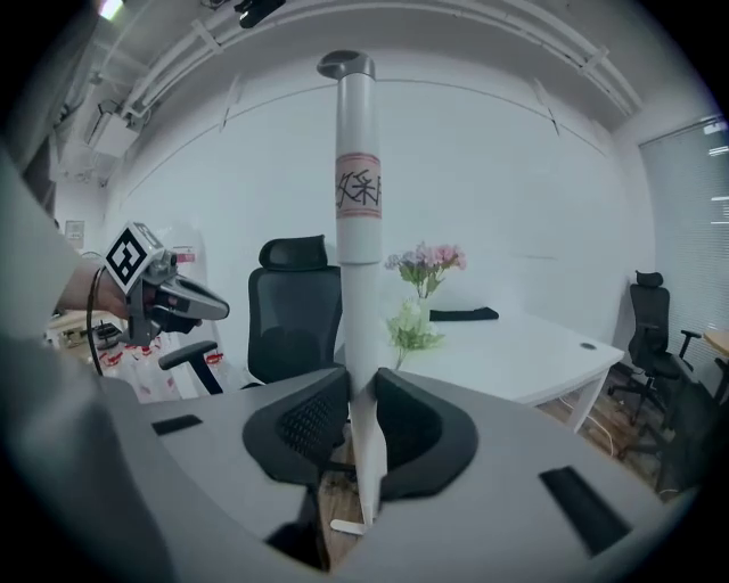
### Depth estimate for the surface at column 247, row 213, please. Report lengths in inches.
32.8 in

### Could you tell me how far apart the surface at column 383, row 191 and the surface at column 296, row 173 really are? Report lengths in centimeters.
47.3 cm

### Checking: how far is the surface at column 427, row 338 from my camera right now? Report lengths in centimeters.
45.1 cm

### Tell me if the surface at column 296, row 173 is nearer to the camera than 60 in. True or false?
True

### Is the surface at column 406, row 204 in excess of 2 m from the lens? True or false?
False

